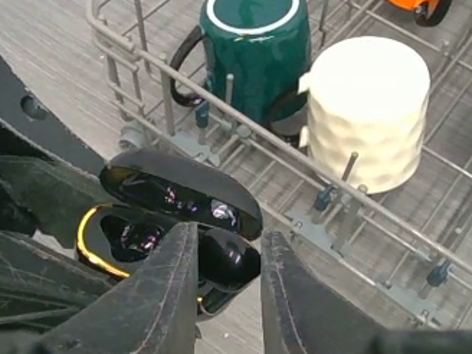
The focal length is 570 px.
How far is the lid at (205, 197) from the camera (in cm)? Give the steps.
Physical size ~ 5.0 cm
Edges: (106, 164), (260, 215)
Size in the image = sqrt((260 - 106)**2 + (215 - 164)**2) = 162 px
Depth = focal length * physical size / size in the image = 570 * 5.0 / 162 = 17.6 cm
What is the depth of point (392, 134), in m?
0.380
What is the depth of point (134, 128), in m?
0.487
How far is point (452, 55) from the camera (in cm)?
54.8
